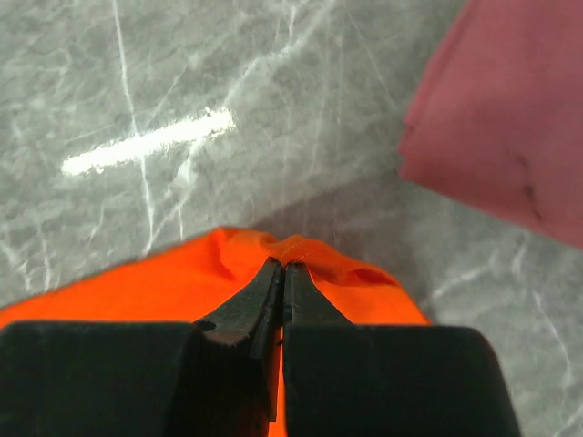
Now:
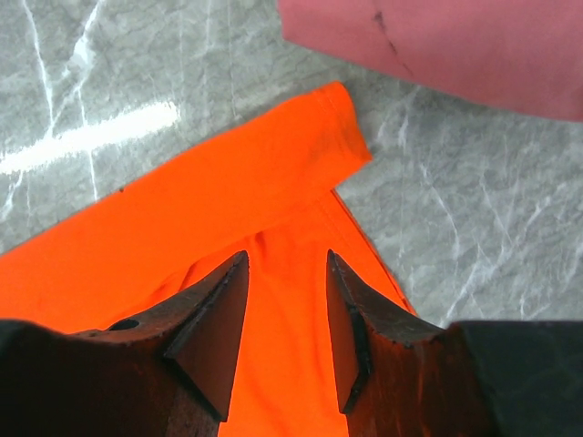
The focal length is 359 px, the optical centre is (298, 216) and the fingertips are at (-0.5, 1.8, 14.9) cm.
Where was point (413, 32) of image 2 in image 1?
[568, 208]
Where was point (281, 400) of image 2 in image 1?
out of view
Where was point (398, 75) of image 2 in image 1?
[533, 227]
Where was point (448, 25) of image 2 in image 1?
out of view
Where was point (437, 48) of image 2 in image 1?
out of view
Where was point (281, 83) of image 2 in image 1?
[387, 208]
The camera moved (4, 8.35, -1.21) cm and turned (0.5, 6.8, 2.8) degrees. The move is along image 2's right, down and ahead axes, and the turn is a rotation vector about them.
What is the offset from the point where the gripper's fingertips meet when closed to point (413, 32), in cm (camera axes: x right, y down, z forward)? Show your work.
Match in image 1: (568, 208)
Lens distortion: small
Corrected for the turn = (568, 208) rotated by (-0.5, -6.8, -2.8) degrees = (506, 200)
Parallax in y = 200 - 32 = 168 px
Pixels from centre = 200 - 216 = -16 px
Depth = (focal length · move down - pixels from centre · move ahead) / parallax = (359 · 8.35 - (-16) · (-1.21)) / 168 = (2997.65 - 19.36) / 168 = 2978.29 / 168 = 17.7 cm
Right of the camera = (x - centre x) · depth / focal length = (413 - 298) · 17.7 / 359 = 5.7 cm
Down from the camera = (y - centre y) · depth / focal length = (32 - 216) · 17.7 / 359 = -9.1 cm
Offset = (right, down, depth) - fingertips = (5.7, -9.1, 17.7) - (-0.5, 1.8, 14.9) = (6.2, -10.9, 2.8) cm
Is that point where the fingertips would close? no
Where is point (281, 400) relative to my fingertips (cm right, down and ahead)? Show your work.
Match in image 1: out of view, so can't triangulate
Estimated depth ≈ 31.0 cm
Right of the camera = (x - centre x) · depth / focal length = (281 - 298) · 31.0 / 359 = -1.5 cm
Down from the camera = (y - centre y) · depth / focal length = (400 - 216) · 31.0 / 359 = 15.9 cm
Offset = (right, down, depth) - fingertips = (-1.5, 15.9, 31.0) - (-0.5, 1.8, 14.9) = (-1.0, 14.1, 16.1) cm
Is that point where the fingertips would close? no
